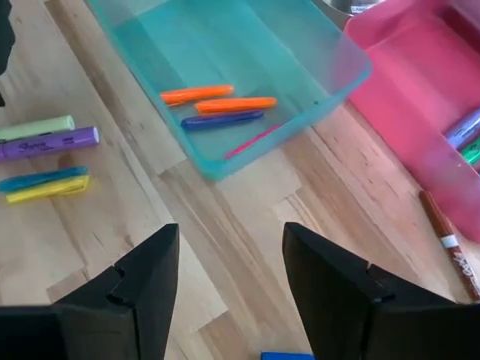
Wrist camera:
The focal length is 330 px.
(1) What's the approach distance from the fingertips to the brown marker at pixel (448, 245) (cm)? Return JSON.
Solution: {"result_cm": 16}
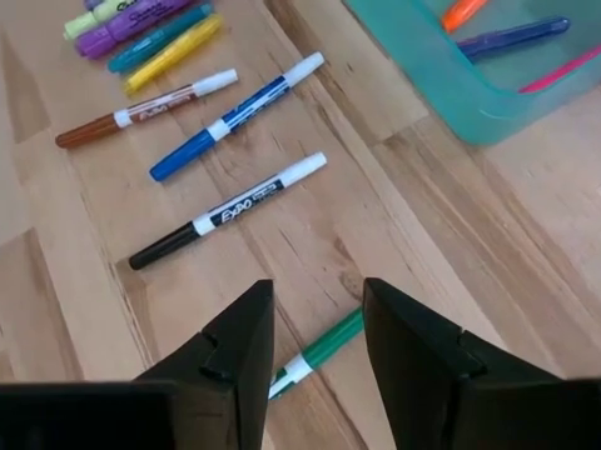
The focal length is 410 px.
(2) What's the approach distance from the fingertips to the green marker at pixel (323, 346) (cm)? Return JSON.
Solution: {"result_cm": 8}
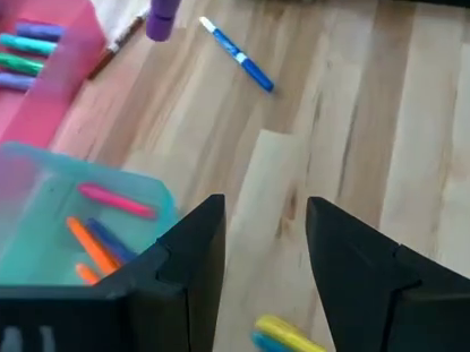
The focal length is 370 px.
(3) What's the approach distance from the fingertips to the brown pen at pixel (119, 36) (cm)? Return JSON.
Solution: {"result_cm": 38}
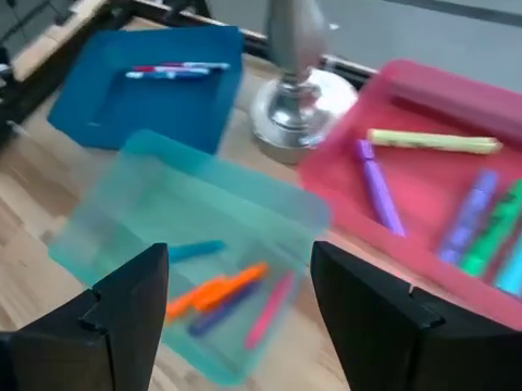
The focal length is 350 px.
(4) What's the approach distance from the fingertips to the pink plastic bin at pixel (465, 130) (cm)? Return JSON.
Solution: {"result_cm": 28}
